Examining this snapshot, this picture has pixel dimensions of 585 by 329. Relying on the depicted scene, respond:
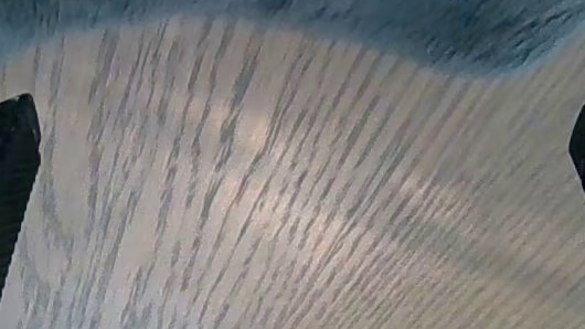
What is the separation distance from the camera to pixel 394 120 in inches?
7.94

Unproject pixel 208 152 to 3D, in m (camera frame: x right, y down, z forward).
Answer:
(-0.025, -0.003, 0.210)

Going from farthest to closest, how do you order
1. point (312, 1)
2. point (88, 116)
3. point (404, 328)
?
point (404, 328) → point (88, 116) → point (312, 1)

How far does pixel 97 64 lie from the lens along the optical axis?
187 millimetres

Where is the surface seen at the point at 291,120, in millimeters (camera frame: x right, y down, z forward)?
(-1, -12, 202)

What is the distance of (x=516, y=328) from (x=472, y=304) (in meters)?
0.02

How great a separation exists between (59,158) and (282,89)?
0.234 ft

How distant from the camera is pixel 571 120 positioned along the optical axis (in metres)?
0.20

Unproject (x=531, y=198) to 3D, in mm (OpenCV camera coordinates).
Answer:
(72, 10, 222)

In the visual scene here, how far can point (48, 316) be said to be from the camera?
0.27 meters

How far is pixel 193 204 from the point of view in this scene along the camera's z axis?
0.742ft

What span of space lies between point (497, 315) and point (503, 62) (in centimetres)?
11.8

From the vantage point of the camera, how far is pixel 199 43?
0.18 m

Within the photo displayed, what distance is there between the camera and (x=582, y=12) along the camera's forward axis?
168mm

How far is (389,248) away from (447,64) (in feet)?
0.26

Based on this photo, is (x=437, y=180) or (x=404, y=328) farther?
(x=404, y=328)

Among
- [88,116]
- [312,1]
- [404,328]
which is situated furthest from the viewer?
[404,328]

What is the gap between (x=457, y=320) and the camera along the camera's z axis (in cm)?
26.7

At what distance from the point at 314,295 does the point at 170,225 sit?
6.0 cm

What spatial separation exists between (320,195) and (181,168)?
0.143 ft

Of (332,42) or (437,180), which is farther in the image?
(437,180)

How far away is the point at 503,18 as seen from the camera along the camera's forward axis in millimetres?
168

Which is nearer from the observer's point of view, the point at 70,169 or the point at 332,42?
the point at 332,42
